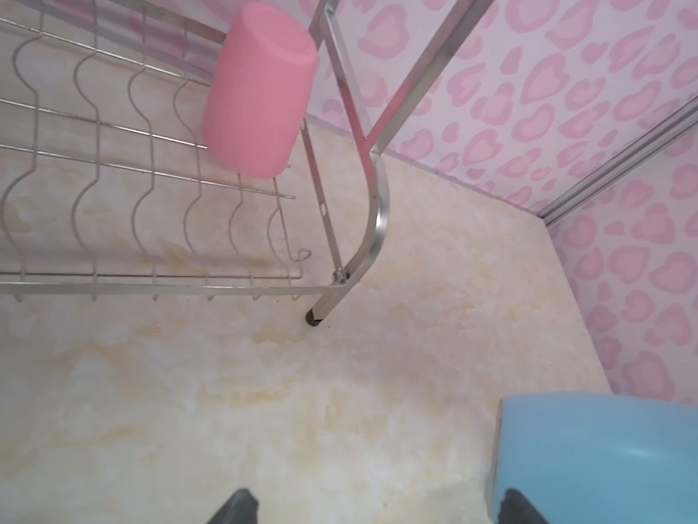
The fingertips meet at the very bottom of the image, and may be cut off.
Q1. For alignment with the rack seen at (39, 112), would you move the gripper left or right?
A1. The rack seen at (39, 112)? left.

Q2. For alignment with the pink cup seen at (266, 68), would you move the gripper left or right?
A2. The pink cup seen at (266, 68)? left.

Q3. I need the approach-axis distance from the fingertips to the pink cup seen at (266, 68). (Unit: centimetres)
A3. The pink cup seen at (266, 68) is 25.5 cm ahead.

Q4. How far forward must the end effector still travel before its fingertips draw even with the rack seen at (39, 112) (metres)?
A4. Still 0.278 m.

